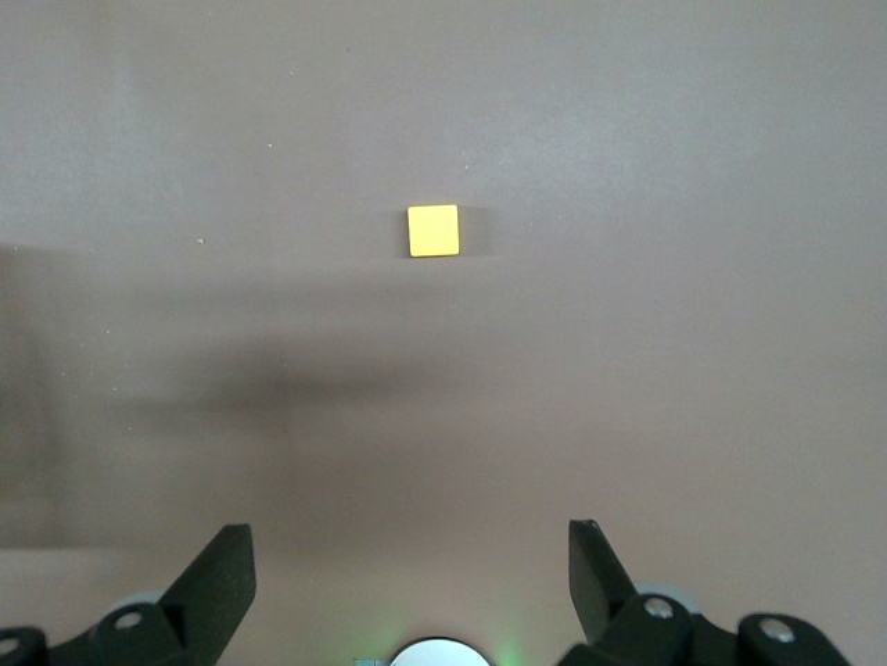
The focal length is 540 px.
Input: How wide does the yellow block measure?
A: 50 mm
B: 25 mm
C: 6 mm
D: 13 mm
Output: A
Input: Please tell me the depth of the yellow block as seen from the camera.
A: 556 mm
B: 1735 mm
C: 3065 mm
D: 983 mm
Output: A
